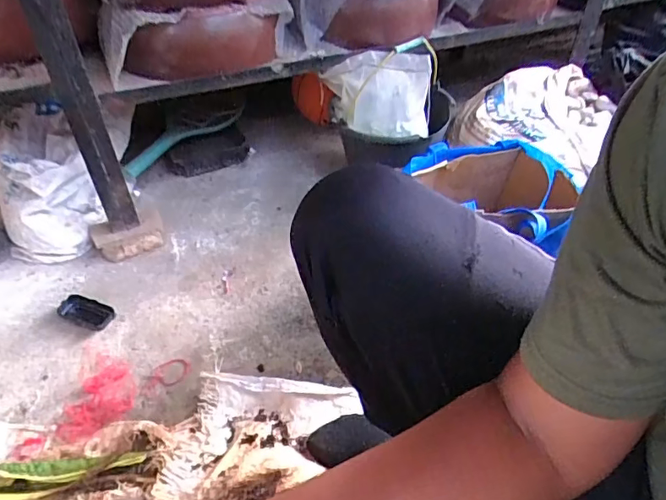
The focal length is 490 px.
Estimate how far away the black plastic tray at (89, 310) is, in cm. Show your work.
Opposite edges: (61, 302), (110, 322)
Physical span ≈ 10.1 cm
Span in the image = √((110 − 61)² + (322 − 302)²) = 53 px
Depth = focal length × physical span ÷ span in the image = 490 × 10.1 ÷ 53 = 93.4 cm
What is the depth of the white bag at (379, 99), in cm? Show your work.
Opposite edges: (320, 77), (431, 77)
Physical span ≈ 22.5 cm
Span in the image = 431 − 320 = 111 px
Depth = focal length × physical span ÷ span in the image = 490 × 22.5 ÷ 111 = 99.3 cm
